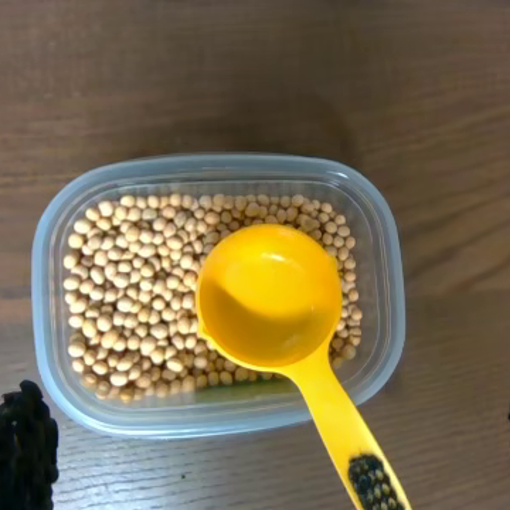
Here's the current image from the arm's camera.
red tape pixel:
No red tape in view
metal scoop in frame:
0
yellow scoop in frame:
1
